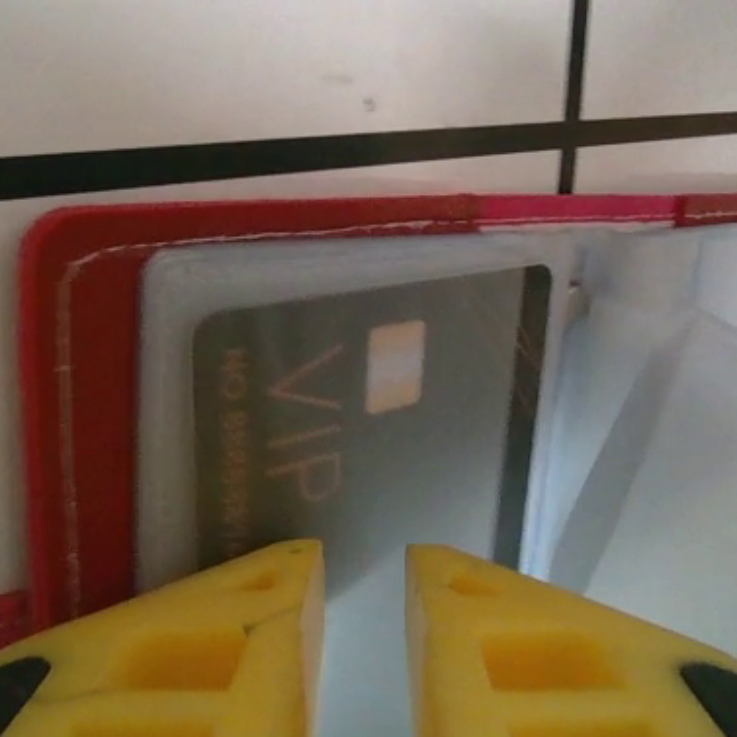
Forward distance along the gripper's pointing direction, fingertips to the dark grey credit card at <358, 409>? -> 1.0 centimetres
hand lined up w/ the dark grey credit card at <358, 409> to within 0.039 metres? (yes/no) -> Yes
